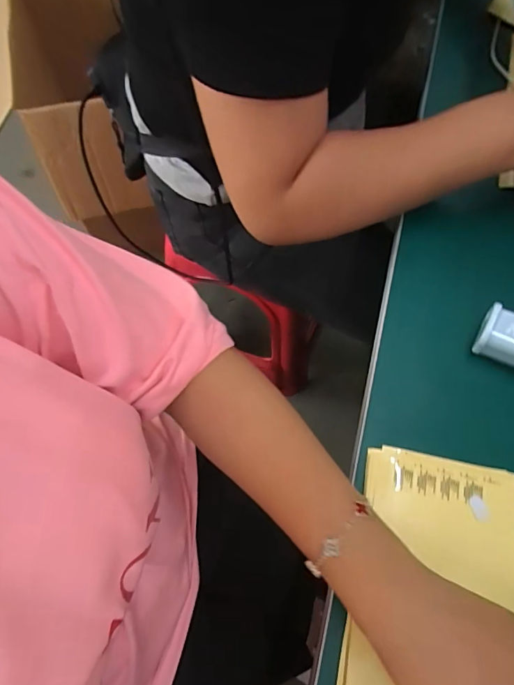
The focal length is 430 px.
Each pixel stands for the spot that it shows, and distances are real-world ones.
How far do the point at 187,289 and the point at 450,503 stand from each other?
0.792 feet

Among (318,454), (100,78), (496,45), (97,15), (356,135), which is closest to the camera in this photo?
(318,454)

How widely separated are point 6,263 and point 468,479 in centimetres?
31.5

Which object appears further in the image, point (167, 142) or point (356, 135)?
point (167, 142)

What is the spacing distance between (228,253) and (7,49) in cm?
94.7

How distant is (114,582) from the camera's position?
0.726 feet

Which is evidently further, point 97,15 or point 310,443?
point 97,15

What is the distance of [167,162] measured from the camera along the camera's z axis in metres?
0.58

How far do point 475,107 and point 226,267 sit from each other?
37.4 centimetres

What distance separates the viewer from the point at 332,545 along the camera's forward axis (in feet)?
0.72

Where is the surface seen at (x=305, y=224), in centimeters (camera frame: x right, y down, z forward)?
(4.7, -9.8, 40.1)

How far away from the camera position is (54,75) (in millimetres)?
1237

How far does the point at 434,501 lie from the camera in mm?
292

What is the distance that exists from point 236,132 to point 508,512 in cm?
35.3

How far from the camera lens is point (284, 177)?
37.1 centimetres

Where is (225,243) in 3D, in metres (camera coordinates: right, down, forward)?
(-0.038, -0.126, 0.622)

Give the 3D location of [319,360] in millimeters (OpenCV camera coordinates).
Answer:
(167, 63, 1089)

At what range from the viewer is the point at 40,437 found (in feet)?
0.64

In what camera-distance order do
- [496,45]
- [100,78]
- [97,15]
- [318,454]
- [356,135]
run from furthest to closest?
[97,15] → [100,78] → [496,45] → [356,135] → [318,454]

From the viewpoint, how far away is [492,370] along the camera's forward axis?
35.0 cm

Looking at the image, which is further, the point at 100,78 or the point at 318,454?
the point at 100,78

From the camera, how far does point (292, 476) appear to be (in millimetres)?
248

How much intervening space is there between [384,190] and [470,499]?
25.8cm
